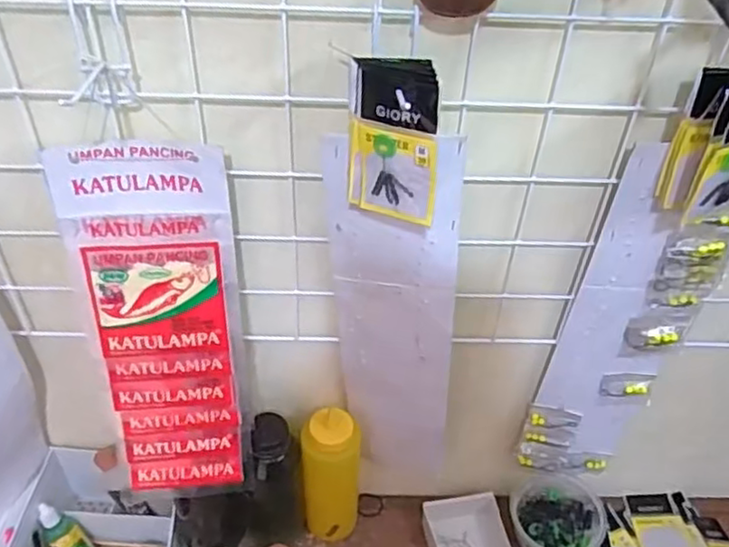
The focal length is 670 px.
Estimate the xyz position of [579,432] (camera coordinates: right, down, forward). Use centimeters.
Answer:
(21.5, 15.9, 66.9)

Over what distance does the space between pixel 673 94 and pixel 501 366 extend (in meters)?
0.292

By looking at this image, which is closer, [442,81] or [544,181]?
[442,81]

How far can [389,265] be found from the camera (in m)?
0.516

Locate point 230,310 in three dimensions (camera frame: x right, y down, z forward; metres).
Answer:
(-0.106, 0.029, 0.528)

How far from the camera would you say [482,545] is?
752mm

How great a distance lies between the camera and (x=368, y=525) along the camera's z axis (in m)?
0.773

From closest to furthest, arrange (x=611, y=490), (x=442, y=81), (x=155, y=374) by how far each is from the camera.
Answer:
(x=442, y=81)
(x=155, y=374)
(x=611, y=490)

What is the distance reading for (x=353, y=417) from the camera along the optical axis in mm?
666

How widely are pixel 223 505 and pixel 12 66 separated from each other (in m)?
0.476

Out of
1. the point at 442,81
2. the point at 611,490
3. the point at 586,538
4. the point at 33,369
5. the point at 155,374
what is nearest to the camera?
the point at 442,81

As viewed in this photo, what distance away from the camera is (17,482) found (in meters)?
0.671

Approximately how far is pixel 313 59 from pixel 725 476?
0.694 metres

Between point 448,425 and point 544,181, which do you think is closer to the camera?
point 544,181

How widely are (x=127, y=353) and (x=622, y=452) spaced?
1.690 feet

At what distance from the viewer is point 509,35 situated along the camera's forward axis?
0.420 m

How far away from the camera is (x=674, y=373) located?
616 millimetres

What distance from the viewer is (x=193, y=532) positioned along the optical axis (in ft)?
2.317

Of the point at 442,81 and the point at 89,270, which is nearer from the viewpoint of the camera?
the point at 442,81

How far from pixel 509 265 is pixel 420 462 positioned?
0.886ft

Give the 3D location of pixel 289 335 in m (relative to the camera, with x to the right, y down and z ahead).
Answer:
(-0.067, 0.055, 0.596)

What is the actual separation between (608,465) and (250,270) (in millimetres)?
443

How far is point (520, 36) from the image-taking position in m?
0.420
